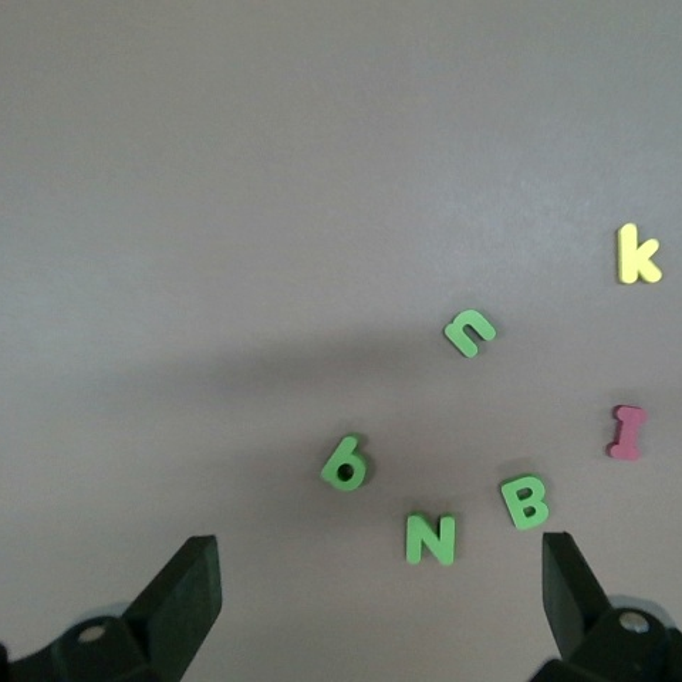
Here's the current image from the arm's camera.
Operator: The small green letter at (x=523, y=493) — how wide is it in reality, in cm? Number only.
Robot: 2.2
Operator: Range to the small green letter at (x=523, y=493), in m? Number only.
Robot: 0.337
